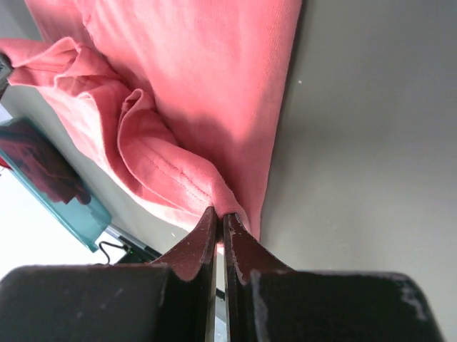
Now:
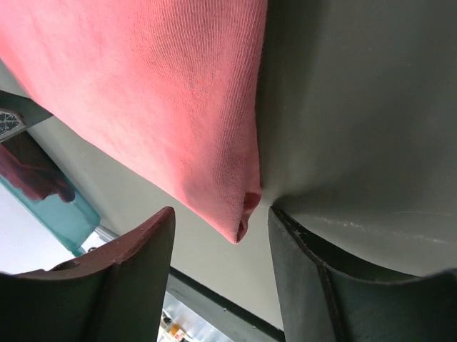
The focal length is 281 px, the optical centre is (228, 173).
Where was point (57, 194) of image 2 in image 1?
[75, 198]
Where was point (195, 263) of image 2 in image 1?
hidden
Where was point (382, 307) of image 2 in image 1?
on the gripper
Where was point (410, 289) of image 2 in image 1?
on the gripper
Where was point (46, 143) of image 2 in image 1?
[73, 159]
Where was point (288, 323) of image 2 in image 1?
on the gripper
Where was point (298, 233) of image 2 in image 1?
on the gripper
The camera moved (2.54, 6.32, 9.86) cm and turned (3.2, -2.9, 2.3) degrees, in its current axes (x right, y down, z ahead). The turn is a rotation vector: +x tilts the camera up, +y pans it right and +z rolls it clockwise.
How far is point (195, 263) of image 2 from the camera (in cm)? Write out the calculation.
Same point in image 1: hidden, so can't triangulate
Depth by eye ≈ 33.3 cm
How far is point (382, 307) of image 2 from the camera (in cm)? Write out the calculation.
Same point in image 1: it moves with the camera, so can't triangulate
Depth by eye ≈ 4.9 cm
